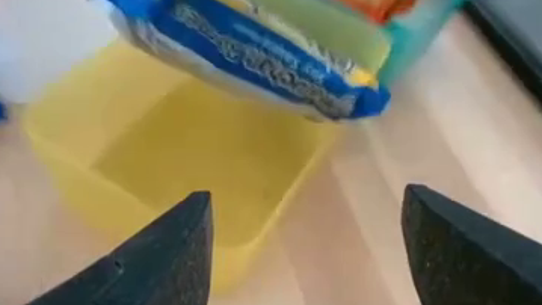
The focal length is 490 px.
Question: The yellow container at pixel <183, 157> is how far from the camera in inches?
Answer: 11.8

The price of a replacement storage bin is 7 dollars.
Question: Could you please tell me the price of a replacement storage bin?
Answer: A replacement storage bin costs 7 dollars.

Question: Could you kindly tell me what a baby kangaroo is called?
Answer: A baby kangaroo is called a joey.

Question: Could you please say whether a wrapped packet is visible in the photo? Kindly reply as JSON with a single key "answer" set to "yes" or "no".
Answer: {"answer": "yes"}

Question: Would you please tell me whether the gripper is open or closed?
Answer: The gripper is open.

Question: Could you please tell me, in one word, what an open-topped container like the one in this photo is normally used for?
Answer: Storage

